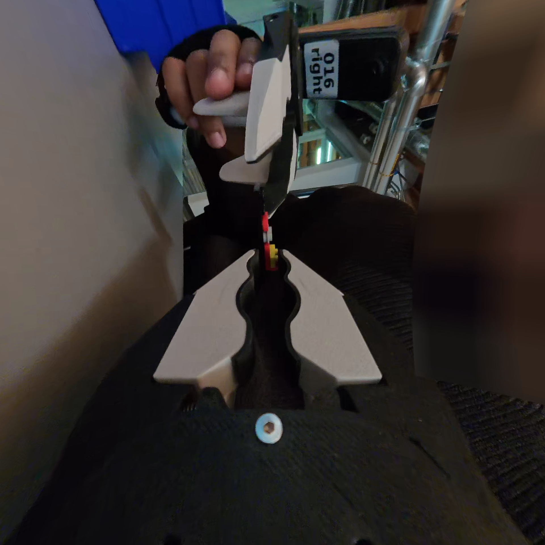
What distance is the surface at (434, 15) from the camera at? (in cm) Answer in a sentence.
By my estimate, the surface at (434, 15) is 189.8 centimetres from the camera.
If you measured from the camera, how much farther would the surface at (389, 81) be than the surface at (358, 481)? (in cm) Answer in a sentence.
The depth gap between the surface at (358, 481) and the farther surface at (389, 81) is 14.3 centimetres.
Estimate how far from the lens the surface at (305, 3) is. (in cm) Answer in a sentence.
The estimated depth of the surface at (305, 3) from the camera is 343.7 centimetres.
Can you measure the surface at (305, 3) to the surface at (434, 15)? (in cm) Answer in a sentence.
distance from the surface at (305, 3) to the surface at (434, 15) is roughly 259.5 centimetres
